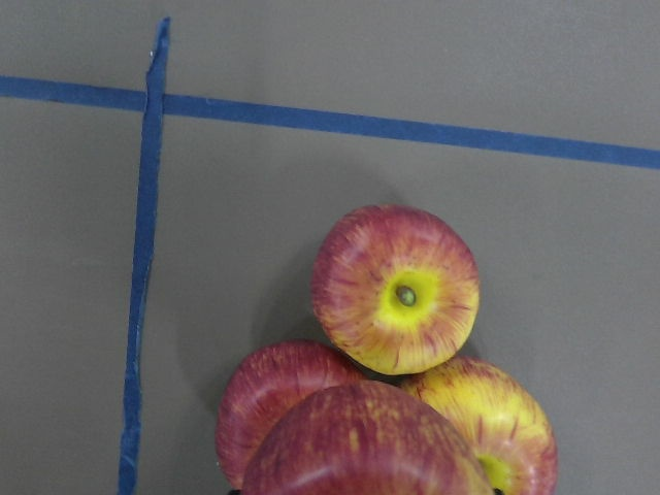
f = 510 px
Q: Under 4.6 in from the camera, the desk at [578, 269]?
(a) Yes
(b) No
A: (b) No
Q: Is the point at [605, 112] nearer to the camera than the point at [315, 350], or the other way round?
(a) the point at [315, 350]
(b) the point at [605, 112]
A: (a) the point at [315, 350]
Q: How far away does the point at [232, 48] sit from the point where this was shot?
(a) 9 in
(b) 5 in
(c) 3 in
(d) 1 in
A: (a) 9 in
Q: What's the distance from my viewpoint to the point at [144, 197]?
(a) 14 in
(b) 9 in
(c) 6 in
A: (b) 9 in
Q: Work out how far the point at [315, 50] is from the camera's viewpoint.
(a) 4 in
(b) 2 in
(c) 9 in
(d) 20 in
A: (c) 9 in
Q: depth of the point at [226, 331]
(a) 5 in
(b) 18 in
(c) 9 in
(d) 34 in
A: (c) 9 in
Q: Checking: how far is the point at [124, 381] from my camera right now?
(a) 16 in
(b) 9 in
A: (b) 9 in
